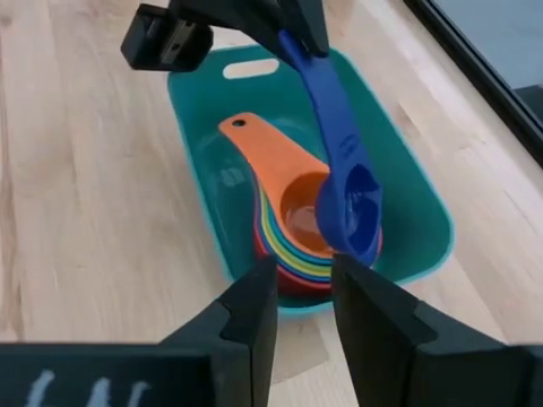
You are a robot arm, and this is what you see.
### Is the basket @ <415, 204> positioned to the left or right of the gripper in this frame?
right

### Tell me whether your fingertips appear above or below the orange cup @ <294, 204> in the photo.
below

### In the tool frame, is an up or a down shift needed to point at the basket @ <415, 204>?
down

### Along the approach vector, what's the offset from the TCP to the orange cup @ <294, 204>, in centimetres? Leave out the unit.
12.2

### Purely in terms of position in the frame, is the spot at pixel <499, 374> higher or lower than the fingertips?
lower

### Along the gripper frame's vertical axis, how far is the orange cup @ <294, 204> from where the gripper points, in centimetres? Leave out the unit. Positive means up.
-2.5

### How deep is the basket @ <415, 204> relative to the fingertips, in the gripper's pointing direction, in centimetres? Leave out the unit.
14.0

